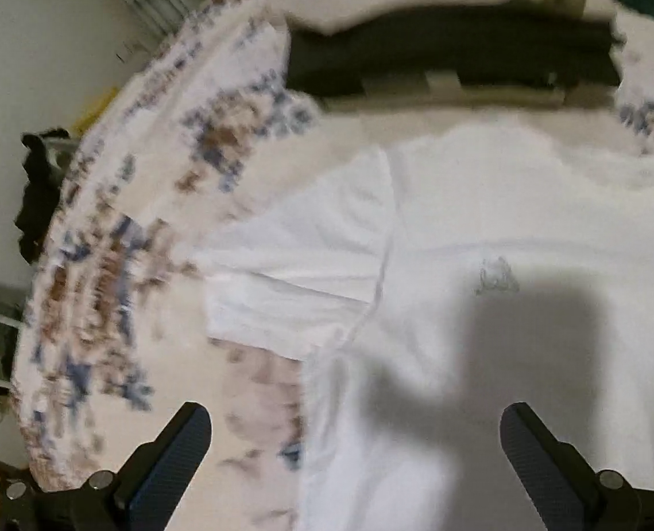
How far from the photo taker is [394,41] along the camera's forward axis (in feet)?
0.738

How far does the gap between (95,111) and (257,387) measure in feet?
4.961

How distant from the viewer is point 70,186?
645mm

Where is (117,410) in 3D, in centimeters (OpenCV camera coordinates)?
(-23.6, 15.1, 31.3)

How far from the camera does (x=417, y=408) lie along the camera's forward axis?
7.70 inches

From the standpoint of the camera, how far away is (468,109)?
265 mm

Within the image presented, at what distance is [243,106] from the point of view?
0.405m

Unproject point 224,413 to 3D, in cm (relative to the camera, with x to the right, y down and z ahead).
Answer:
(-8.3, 11.5, 25.2)

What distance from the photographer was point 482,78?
23.7cm

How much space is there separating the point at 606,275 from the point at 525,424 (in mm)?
164

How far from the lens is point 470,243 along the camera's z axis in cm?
22.5

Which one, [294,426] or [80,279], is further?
[80,279]

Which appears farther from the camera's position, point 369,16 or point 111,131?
point 111,131

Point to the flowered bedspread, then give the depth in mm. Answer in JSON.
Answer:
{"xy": [122, 268], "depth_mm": 392}

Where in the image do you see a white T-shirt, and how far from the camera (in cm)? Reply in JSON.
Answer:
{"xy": [552, 279], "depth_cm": 19.4}

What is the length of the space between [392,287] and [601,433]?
17.1 centimetres

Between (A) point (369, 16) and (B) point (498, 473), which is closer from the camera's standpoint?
(B) point (498, 473)

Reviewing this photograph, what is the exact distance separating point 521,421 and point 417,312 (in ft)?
0.455

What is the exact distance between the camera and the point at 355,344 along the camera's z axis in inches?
8.98
